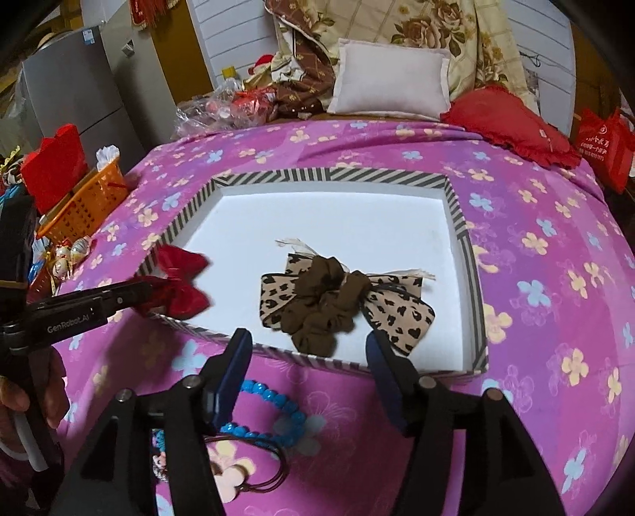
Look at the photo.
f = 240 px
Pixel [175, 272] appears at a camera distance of 22.3 cm.
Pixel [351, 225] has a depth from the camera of 25.4 cm.
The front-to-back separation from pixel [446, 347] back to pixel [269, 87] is 58.2 cm.
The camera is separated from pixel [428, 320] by 15.6 cm.
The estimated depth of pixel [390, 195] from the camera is 27.5 cm.
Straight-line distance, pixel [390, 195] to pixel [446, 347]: 19.3 cm.
